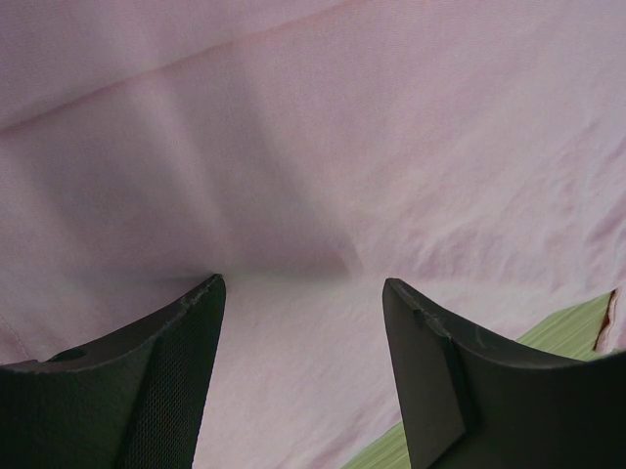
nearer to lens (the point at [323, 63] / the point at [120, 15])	the point at [120, 15]
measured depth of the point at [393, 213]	18 centimetres
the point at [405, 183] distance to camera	17 centimetres
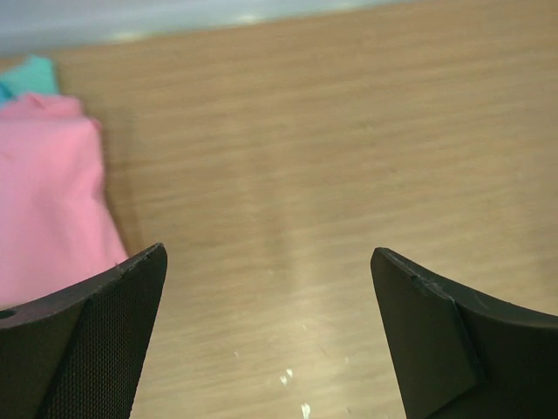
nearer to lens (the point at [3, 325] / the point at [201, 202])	the point at [3, 325]
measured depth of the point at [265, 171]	41 centimetres
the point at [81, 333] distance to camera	8 centimetres
